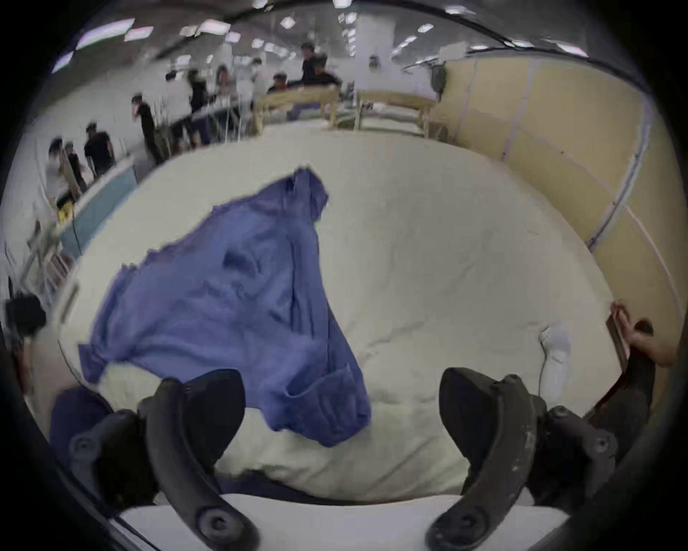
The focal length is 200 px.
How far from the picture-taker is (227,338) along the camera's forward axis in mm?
228

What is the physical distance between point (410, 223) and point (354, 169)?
0.30 metres

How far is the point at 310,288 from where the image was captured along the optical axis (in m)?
0.28

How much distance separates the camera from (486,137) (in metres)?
1.22

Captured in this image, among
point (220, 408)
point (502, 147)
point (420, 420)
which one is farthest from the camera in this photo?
point (502, 147)

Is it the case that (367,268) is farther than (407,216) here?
No

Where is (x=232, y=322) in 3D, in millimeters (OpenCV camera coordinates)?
(-151, 62, 242)

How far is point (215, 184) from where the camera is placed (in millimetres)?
577

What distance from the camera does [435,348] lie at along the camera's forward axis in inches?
8.84

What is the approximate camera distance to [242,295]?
0.27 metres

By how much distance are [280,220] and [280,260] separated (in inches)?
3.81

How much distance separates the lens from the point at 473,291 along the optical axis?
0.27 metres

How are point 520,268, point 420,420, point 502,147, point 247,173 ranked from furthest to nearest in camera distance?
point 502,147 > point 247,173 > point 520,268 > point 420,420

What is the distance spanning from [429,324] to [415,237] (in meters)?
0.17

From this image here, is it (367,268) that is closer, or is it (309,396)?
(309,396)

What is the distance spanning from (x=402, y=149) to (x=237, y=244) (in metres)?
0.78

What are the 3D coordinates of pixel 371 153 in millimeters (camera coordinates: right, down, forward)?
(103, -473, 690)

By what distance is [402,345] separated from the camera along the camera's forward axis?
23.0 cm

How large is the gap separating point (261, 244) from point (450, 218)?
0.39 meters

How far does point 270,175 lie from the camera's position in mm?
570

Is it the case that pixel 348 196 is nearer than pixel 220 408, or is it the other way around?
pixel 220 408

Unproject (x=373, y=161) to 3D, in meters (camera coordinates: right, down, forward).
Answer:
(0.098, -0.389, 0.618)

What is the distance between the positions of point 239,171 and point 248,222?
0.45m
